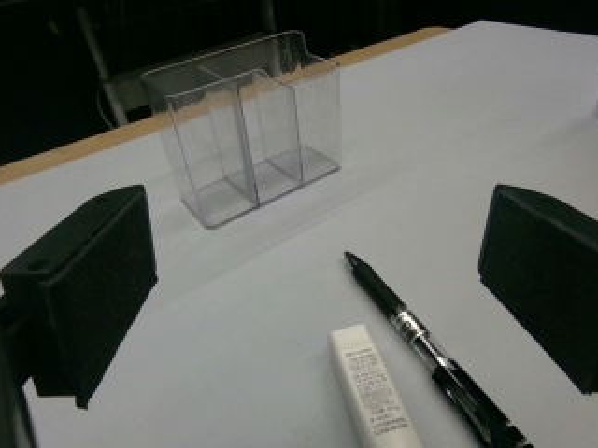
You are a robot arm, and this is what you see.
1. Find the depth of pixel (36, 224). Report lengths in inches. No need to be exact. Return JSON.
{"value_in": 13}
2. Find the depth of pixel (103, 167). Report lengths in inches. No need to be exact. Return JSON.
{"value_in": 16}
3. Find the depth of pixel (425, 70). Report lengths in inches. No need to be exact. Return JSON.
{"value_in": 20}
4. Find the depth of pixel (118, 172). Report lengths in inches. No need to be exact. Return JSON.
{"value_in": 15}
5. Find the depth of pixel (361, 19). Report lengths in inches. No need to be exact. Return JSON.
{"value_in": 108}
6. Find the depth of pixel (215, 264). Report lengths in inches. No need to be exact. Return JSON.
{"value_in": 11}
